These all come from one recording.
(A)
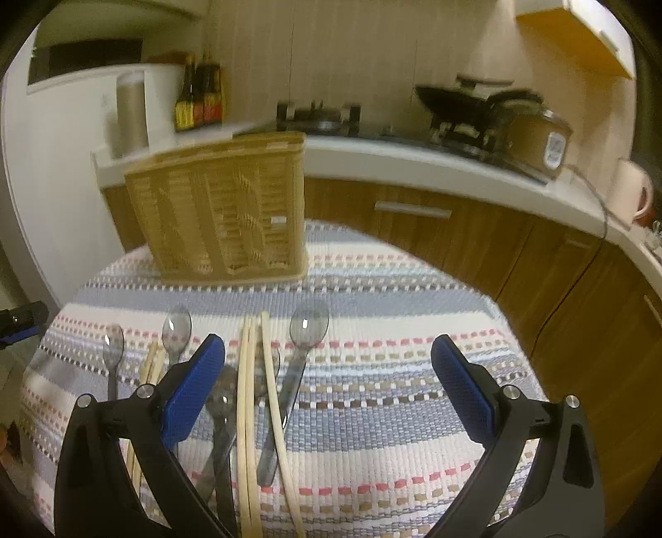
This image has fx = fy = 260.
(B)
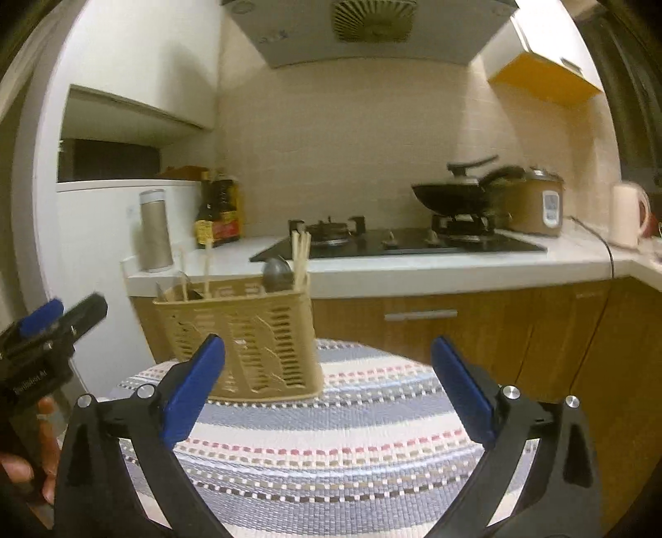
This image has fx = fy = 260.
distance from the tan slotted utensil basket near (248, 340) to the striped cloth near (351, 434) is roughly 0.15 meters
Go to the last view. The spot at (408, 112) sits 0.84 meters from the camera.
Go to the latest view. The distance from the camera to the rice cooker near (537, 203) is 0.65 meters.
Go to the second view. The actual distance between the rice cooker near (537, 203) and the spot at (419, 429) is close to 0.86 meters.
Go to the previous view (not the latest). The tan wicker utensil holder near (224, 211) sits 0.21 meters from the camera.
